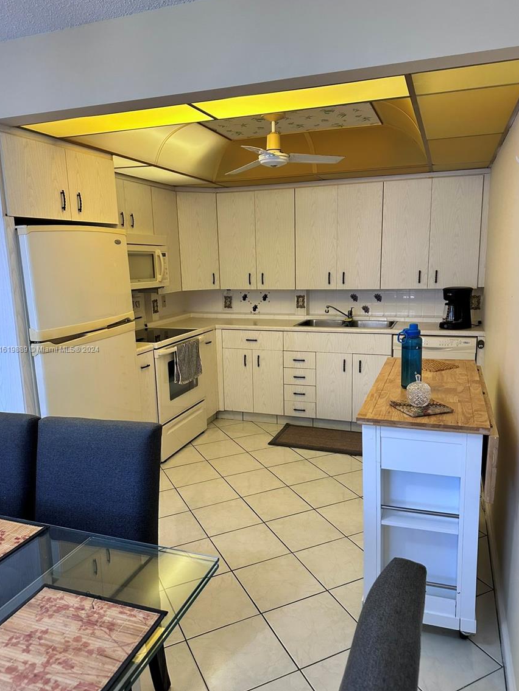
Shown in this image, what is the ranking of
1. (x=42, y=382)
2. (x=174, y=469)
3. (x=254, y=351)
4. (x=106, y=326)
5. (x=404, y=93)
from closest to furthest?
1. (x=404, y=93)
2. (x=42, y=382)
3. (x=106, y=326)
4. (x=174, y=469)
5. (x=254, y=351)

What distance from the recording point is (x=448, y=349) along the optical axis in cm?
389

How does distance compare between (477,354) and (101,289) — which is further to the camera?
(477,354)

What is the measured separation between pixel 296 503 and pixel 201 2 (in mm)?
2740

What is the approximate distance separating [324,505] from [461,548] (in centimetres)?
129

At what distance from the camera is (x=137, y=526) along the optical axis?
1623mm

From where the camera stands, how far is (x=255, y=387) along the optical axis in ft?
15.2

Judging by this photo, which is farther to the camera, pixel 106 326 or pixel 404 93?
pixel 106 326

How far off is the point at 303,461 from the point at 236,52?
2.87 m

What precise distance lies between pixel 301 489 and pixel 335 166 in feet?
8.71

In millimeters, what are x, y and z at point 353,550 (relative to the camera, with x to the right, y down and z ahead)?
(515, 1129, 2611)

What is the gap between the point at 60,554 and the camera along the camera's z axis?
143 centimetres

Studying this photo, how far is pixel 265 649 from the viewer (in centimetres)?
195

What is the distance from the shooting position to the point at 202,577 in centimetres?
131

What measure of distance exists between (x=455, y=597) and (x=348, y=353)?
2.48 meters

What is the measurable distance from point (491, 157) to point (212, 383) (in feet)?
9.84

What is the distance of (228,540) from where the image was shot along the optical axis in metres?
2.74

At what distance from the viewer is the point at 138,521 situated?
5.32ft

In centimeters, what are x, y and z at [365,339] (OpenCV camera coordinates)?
(92, -5, 413)

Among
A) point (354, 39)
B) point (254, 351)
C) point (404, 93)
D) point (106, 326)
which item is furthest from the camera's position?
point (254, 351)

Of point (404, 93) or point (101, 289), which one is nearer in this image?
point (404, 93)

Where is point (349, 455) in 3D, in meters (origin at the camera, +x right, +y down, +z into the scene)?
(0.74, 0.90, 3.88)

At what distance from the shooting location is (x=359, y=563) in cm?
249
